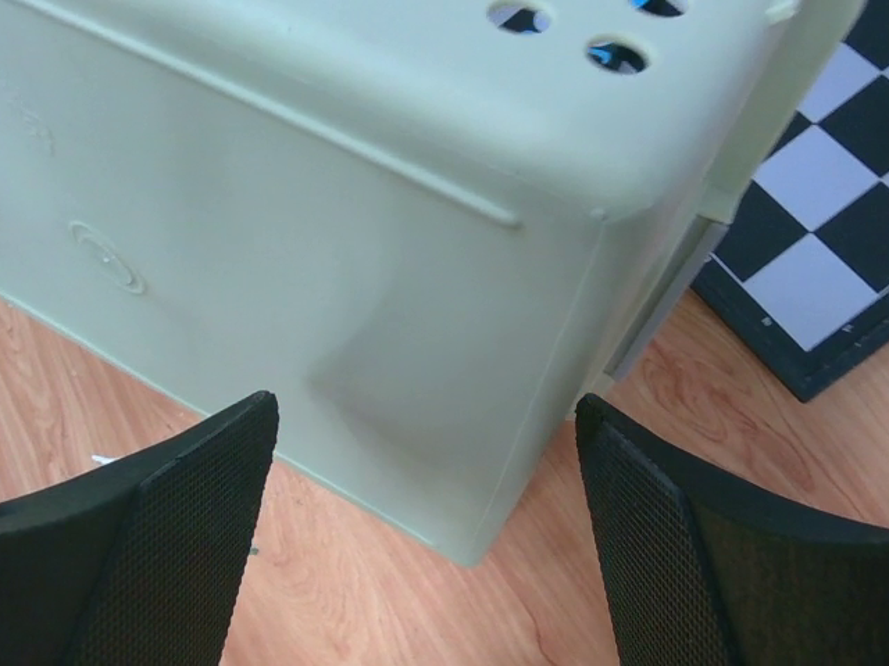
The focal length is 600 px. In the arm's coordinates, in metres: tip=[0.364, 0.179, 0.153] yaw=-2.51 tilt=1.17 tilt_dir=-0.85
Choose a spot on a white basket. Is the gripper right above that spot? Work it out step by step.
White basket: at (345, 204)
Spot straight below the gripper: (425, 407)
Gap right in the picture ≈ 0.001 m
Gap up in the picture ≈ 0.023 m
Picture right, in the arm's axes = (cos(yaw), sin(yaw)) = (cos(-2.51), sin(-2.51)) = (-0.807, -0.590)
Picture up, in the arm's axes = (-sin(yaw), cos(yaw)) = (0.590, -0.807)
Move = gap right · picture right + gap up · picture up = 0.001 · (-0.807, -0.590) + 0.023 · (0.590, -0.807) = (0.013, -0.019) m
Target = tip + move = (0.364, 0.179) + (0.013, -0.019) = (0.377, 0.160) m
Length of the move = √(0.013² + (-0.019)²) = 0.023 m
Lined up (within 0.02 m)? 0.023 ≥ 0.02, so no
